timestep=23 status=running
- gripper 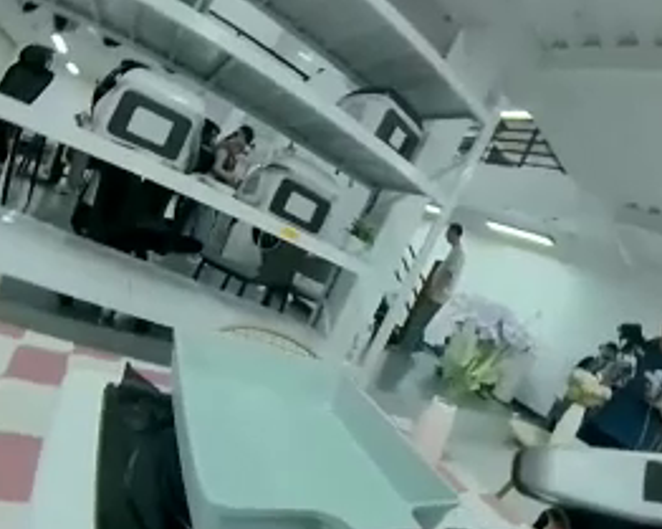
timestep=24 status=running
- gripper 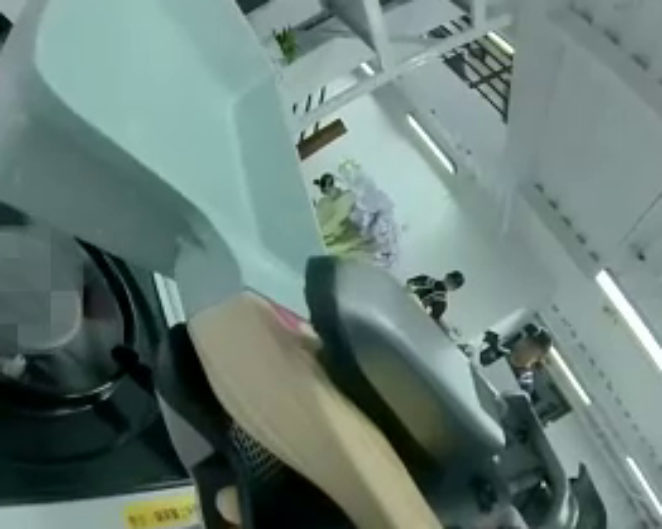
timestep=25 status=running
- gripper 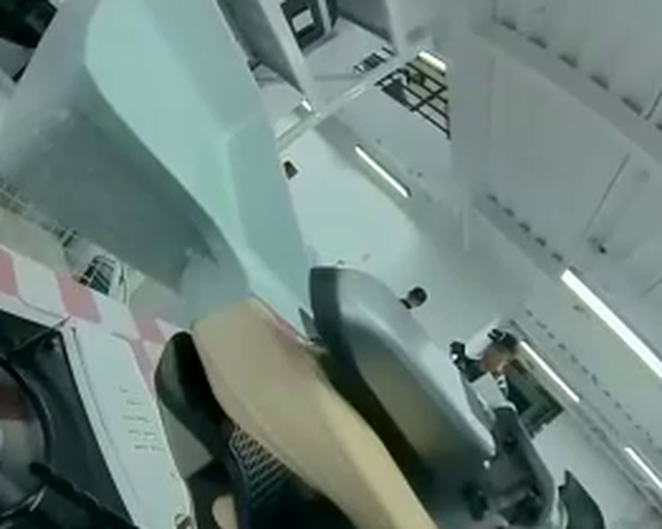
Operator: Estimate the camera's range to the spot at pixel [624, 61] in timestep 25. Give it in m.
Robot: 1.56
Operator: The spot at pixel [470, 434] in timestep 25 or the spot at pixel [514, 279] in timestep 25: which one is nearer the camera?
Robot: spot at pixel [470, 434] in timestep 25
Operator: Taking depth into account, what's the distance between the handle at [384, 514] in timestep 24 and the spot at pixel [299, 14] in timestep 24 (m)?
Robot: 1.99
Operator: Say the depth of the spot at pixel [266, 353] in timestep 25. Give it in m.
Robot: 0.11
